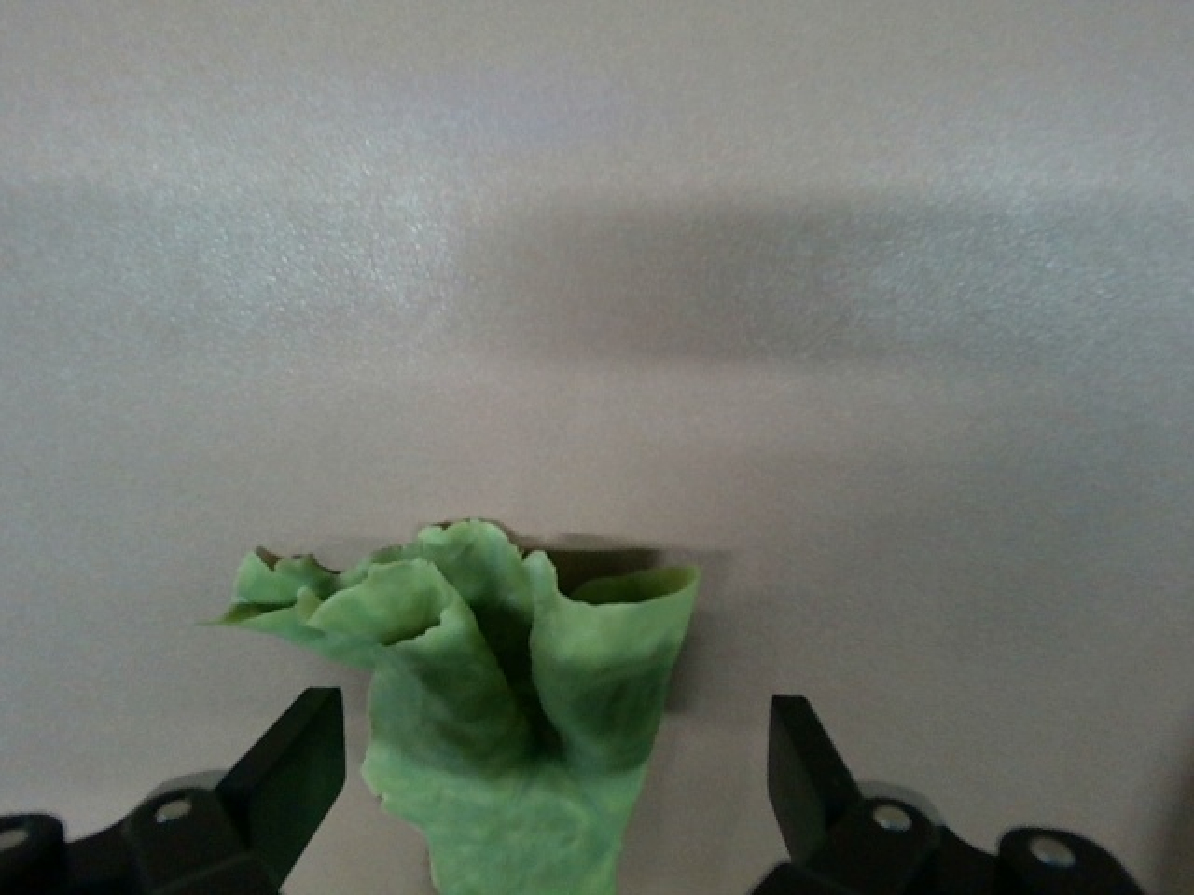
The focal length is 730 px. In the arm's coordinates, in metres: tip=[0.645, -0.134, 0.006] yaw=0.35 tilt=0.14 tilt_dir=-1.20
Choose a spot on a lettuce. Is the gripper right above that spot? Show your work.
Lettuce: pixel (506, 707)
Spot straight below the gripper: (557, 728)
Error right in the image ≈ -0.010 m
Error up in the image ≈ 0.011 m
Image right, in the arm's axes = (cos(yaw), sin(yaw)) = (cos(0.35), sin(0.35)) = (0.939, 0.343)
Image up, in the arm's axes = (-sin(yaw), cos(yaw)) = (-0.343, 0.939)
Move = error right * image right + error up * image up = -0.010 * (0.939, 0.343) + 0.011 * (-0.343, 0.939) = (-0.013, 0.007) m
Target = tip + move = (0.645, -0.134) + (-0.013, 0.007) = (0.632, -0.127) m
Distance to move = sqrt((-0.013)^2 + 0.007^2) = 0.015 m
Lined up (within 0.02 m)? 0.015 < 0.02, so yes
